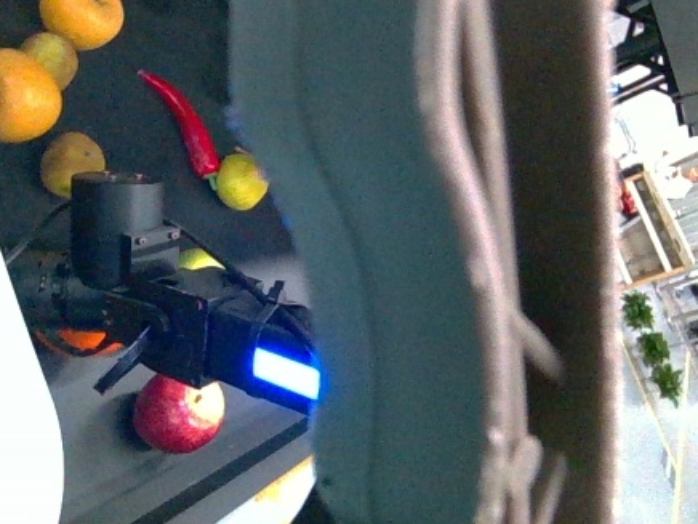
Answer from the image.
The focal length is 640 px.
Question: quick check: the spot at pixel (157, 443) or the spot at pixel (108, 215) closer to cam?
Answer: spot at pixel (108, 215)

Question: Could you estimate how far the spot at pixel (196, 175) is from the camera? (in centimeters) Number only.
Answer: 78.0

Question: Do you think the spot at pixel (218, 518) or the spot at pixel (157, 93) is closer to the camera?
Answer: spot at pixel (218, 518)

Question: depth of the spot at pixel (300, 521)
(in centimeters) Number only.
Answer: 7.9

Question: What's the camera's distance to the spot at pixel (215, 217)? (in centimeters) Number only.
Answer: 78.3

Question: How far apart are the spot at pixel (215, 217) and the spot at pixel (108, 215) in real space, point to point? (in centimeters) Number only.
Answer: 37.4

